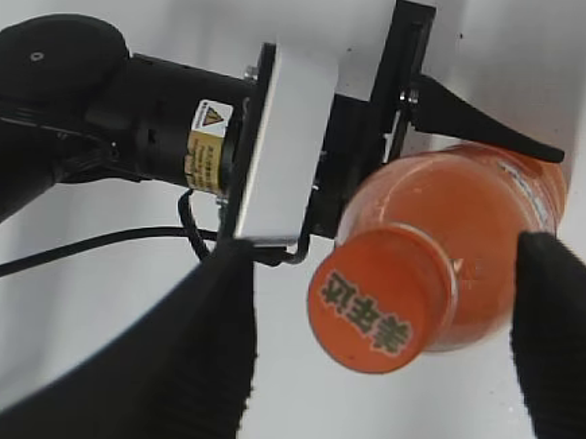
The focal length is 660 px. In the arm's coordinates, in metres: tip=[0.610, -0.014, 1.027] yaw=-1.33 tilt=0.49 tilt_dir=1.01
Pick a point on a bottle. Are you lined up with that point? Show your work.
Bottle: pixel (418, 276)
Where the gripper would land: (497, 195)
Offset right in the image ≈ -0.010 m
Offset up in the image ≈ -0.013 m
Image right, in the arm's axes = (cos(yaw), sin(yaw)) = (cos(-1.33), sin(-1.33)) = (0.238, -0.971)
Image up, in the arm's axes = (-sin(yaw), cos(yaw)) = (0.971, 0.238)
Move = offset right · image right + offset up · image up = -0.010 · (0.238, -0.971) + (-0.013) · (0.971, 0.238) = (-0.015, 0.007) m
Target = tip + move = (0.610, -0.014) + (-0.015, 0.007) = (0.595, -0.007) m
Distance to move = √((-0.015)² + 0.007²) = 0.017 m
Lined up (within 0.02 m)? 0.017 < 0.02, so yes
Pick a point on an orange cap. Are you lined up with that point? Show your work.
Orange cap: pixel (381, 290)
Where the gripper would land: (497, 195)
Offset right in the image ≈ -0.018 m
Offset up in the image ≈ -0.015 m
Image right, in the arm's axes = (cos(yaw), sin(yaw)) = (cos(-1.33), sin(-1.33)) = (0.238, -0.971)
Image up, in the arm's axes = (-sin(yaw), cos(yaw)) = (0.971, 0.238)
Move = offset right · image right + offset up · image up = -0.018 · (0.238, -0.971) + (-0.015) · (0.971, 0.238) = (-0.019, 0.014) m
Target = tip + move = (0.610, -0.014) + (-0.019, 0.014) = (0.591, 0.000) m
Distance to move = √((-0.019)² + 0.014²) = 0.024 m
Lined up (within 0.02 m)? 0.024 ≥ 0.02, so no
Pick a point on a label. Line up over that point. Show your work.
Label: pixel (202, 164)
Where the gripper would land: (497, 195)
Offset right in the image ≈ -0.167 m
Offset up in the image ≈ 0.000 m
Image right, in the arm's axes = (cos(yaw), sin(yaw)) = (cos(-1.33), sin(-1.33)) = (0.238, -0.971)
Image up, in the arm's axes = (-sin(yaw), cos(yaw)) = (0.971, 0.238)
Move = offset right · image right + offset up · image up = -0.167 · (0.238, -0.971) + 0.000 · (0.971, 0.238) = (-0.040, 0.162) m
Target = tip + move = (0.610, -0.014) + (-0.040, 0.162) = (0.570, 0.148) m
Distance to move = √((-0.040)² + 0.162²) = 0.167 m
Lined up before moving (within 0.02 m)? 0.167 ≥ 0.02, so no
